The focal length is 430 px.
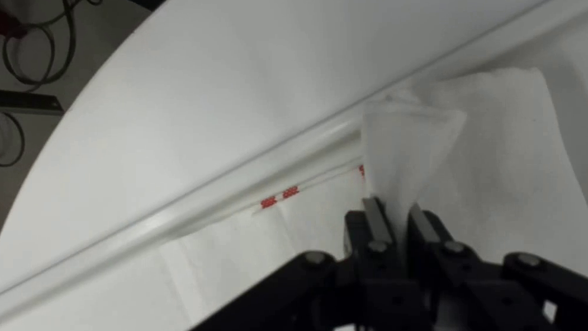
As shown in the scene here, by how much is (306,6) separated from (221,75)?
65mm

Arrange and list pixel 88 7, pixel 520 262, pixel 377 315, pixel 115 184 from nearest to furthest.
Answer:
pixel 377 315 < pixel 520 262 < pixel 115 184 < pixel 88 7

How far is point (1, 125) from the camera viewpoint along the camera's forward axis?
1.371m

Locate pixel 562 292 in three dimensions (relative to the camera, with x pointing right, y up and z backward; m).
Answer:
(0.068, -0.032, -0.107)

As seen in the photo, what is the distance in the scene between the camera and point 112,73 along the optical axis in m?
0.291

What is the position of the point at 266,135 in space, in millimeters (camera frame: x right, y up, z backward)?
(-17, 18, -264)

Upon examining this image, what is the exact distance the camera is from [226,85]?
0.882ft

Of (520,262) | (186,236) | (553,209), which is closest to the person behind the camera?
(520,262)

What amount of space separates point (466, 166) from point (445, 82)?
43 millimetres

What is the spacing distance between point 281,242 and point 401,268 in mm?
146

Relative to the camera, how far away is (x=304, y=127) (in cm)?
25.7

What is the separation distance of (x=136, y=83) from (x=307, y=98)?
11.6 centimetres

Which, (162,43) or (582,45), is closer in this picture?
(582,45)

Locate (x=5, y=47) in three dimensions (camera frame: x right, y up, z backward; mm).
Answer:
(-842, 345, -1306)

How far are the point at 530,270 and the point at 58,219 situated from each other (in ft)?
0.998

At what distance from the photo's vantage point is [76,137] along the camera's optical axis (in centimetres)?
30.4

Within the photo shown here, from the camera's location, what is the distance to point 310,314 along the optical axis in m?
0.116

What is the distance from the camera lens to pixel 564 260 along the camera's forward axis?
0.203 metres

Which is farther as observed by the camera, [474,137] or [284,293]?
[474,137]

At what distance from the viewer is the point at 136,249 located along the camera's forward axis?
286mm

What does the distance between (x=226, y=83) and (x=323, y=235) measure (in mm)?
110

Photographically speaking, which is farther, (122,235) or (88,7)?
(88,7)

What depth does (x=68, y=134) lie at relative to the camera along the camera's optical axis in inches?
12.03
